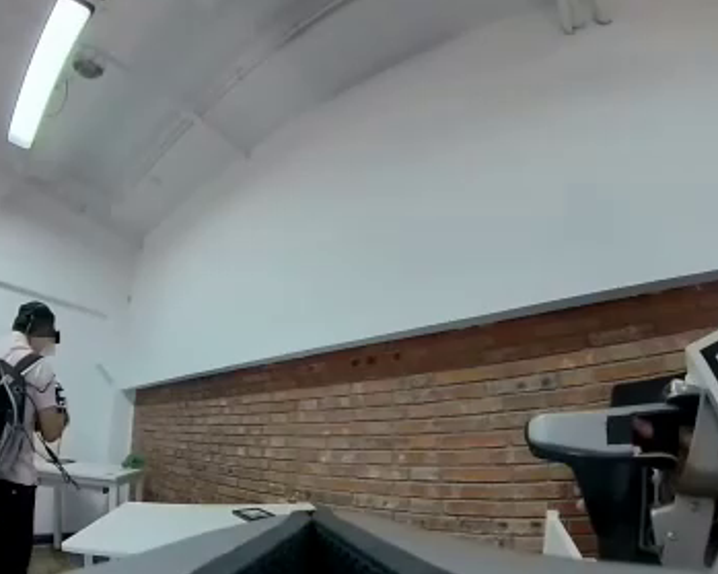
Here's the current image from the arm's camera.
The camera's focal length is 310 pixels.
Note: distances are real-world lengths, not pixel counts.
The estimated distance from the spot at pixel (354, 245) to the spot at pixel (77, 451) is 2.72 metres.
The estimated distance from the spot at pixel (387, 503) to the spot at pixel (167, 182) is 2.85 metres.
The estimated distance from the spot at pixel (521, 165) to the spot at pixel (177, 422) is 2.43 metres.
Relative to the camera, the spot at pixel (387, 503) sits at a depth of 1.00 metres.
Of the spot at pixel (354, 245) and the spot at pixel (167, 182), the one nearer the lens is the spot at pixel (354, 245).
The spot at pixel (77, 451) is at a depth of 1.66 metres.
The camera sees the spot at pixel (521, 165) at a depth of 1.14 metres.
